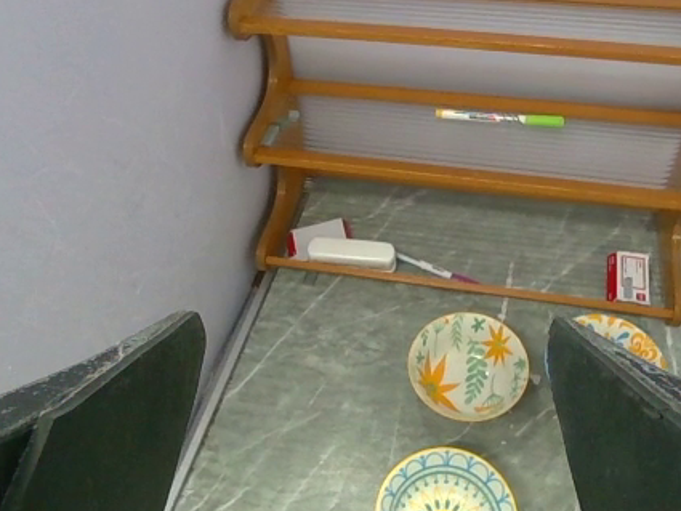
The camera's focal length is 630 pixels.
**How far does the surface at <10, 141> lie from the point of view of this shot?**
approx. 39.1 cm

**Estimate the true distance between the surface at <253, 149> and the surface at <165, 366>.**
approx. 58.1 cm

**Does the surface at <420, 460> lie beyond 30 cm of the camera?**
yes

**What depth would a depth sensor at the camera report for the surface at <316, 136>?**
approx. 83.3 cm

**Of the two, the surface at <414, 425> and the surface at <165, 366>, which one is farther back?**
the surface at <414, 425>

